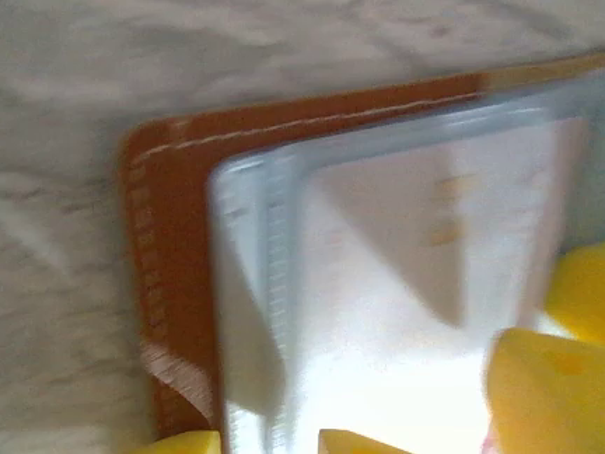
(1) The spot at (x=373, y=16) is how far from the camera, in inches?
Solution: 3.1 in
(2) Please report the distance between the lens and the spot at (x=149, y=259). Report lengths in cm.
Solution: 7.4 cm
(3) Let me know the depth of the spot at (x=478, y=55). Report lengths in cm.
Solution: 9.1 cm
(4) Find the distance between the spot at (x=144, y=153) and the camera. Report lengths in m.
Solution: 0.068 m
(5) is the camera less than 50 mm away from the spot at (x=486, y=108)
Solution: no
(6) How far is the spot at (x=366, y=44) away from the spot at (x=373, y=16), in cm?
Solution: 0.4 cm
